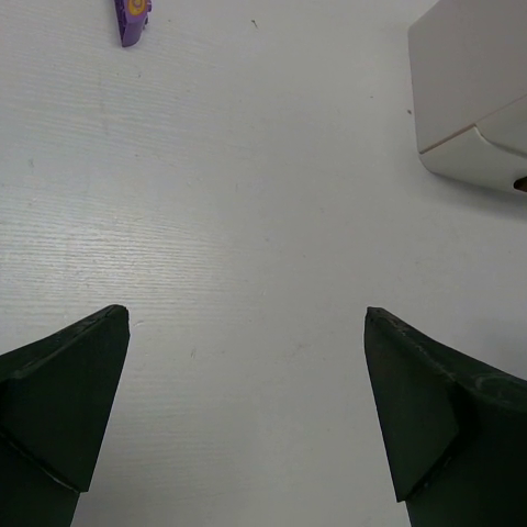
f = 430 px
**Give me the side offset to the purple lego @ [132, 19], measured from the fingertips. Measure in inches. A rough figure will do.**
left: 4

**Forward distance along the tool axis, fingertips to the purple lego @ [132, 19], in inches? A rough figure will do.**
11

